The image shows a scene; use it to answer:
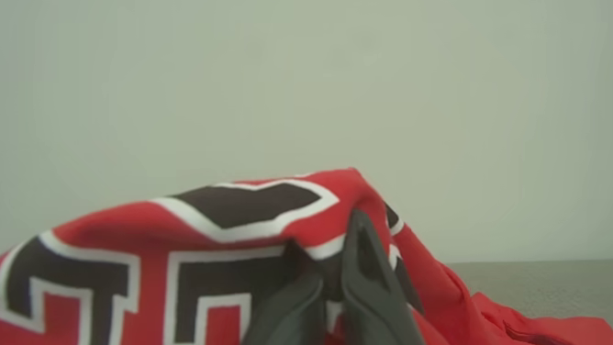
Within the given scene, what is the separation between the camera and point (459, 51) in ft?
1.918

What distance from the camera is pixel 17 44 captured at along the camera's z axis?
0.614m

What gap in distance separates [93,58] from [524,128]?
0.578 m

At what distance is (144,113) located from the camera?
2.089 feet

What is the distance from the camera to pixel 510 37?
0.574 metres

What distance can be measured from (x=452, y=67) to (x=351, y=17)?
5.77 inches

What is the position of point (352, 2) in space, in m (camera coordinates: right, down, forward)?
(0.058, -0.211, 0.576)

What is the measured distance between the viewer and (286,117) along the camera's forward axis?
0.628 metres

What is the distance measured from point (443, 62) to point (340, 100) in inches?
5.63

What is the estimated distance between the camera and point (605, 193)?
2.049 feet

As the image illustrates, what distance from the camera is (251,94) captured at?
0.621m

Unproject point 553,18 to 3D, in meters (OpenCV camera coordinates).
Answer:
(0.315, -0.197, 0.563)

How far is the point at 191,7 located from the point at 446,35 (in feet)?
1.049

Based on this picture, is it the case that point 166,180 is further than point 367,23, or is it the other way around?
point 166,180

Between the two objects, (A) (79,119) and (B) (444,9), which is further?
(A) (79,119)

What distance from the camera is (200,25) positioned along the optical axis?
1.955 feet

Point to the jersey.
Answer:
[86,342]
